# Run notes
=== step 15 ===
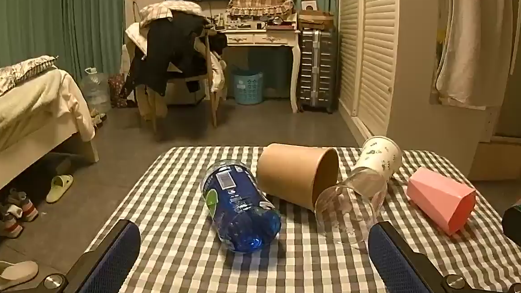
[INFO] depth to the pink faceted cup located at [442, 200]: 11.1 inches
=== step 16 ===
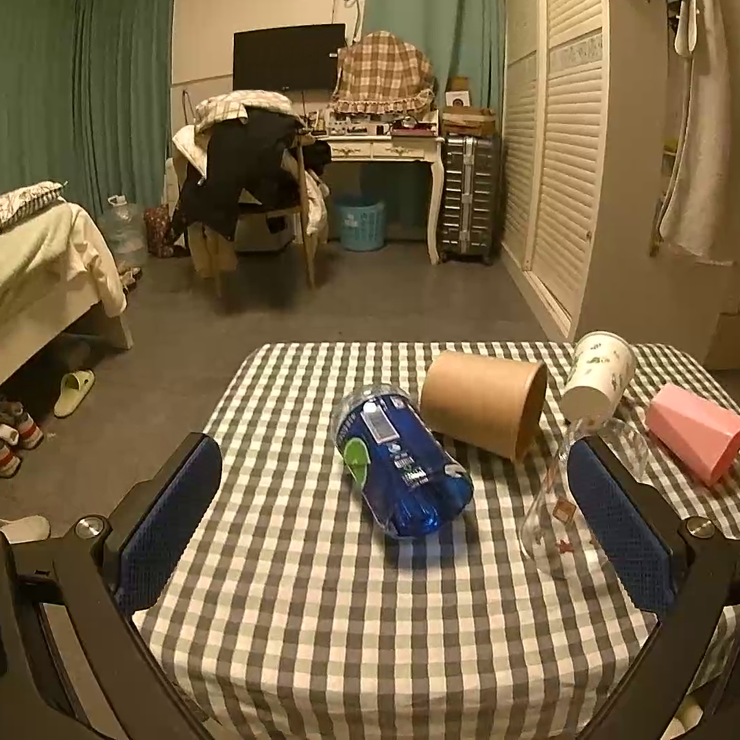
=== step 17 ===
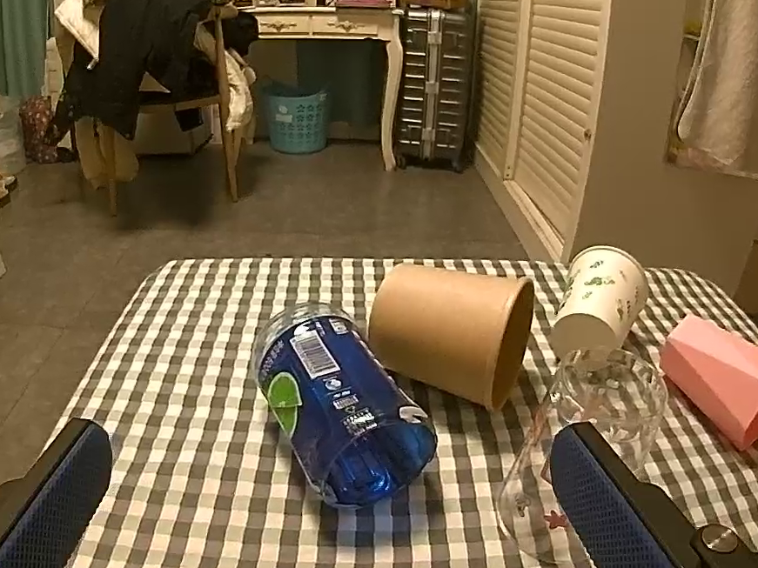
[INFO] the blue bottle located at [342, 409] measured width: 2.4 inches
